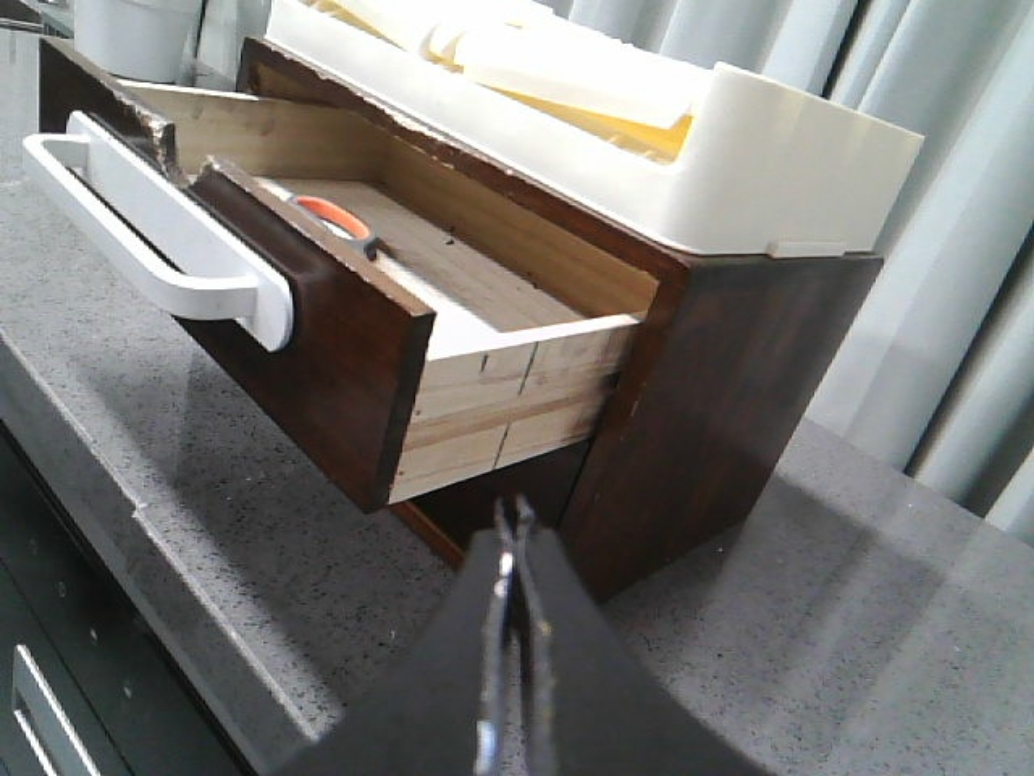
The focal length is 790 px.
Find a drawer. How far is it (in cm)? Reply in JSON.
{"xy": [440, 362], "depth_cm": 26.5}
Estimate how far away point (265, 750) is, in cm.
33.7
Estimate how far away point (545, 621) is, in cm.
8.6
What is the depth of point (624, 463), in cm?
36.8
